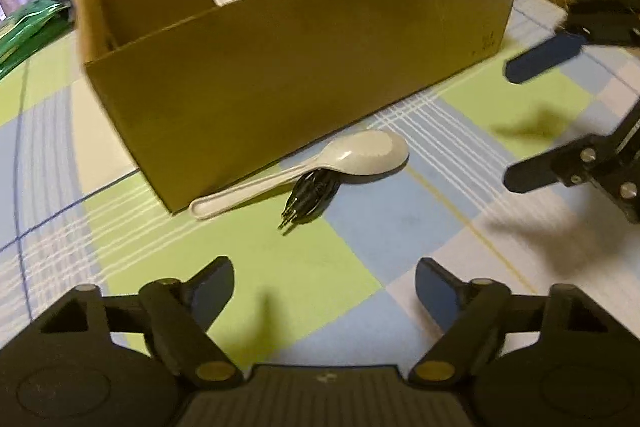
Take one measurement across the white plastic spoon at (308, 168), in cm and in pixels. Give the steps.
Physical size ~ 13.3 cm
Opposite edges: (218, 192), (405, 143)
Size in pixels = sqrt((405 - 218)**2 + (192 - 143)**2) = 193 px
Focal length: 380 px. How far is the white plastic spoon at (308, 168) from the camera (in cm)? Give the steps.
Depth = focal length * physical size / size in pixels = 380 * 13.3 / 193 = 26.2 cm
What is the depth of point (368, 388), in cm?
5.7
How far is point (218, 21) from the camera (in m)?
0.16
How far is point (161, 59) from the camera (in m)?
0.16
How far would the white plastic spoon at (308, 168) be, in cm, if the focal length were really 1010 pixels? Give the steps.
Depth = focal length * physical size / size in pixels = 1010 * 13.3 / 193 = 69.6 cm
